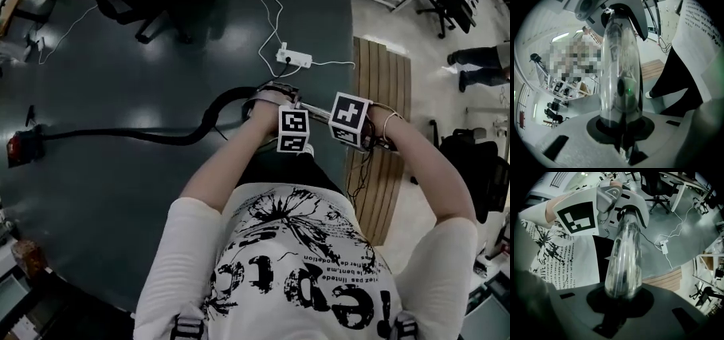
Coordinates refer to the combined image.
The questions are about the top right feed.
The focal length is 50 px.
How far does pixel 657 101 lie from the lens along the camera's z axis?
0.675 meters

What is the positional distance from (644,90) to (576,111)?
2.107m

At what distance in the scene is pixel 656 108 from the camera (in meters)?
0.629

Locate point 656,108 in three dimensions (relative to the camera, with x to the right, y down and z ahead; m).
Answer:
(0.592, 0.389, 0.630)

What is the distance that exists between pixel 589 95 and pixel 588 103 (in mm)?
237

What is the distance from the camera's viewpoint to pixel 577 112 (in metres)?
1.212

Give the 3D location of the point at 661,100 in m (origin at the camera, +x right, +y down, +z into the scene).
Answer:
(0.706, 0.281, 0.649)

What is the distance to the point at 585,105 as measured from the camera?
3.949ft

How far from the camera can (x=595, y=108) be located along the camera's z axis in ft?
3.395

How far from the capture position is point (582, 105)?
1.251 metres

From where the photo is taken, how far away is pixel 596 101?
111.0 cm

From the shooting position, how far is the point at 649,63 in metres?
1.285

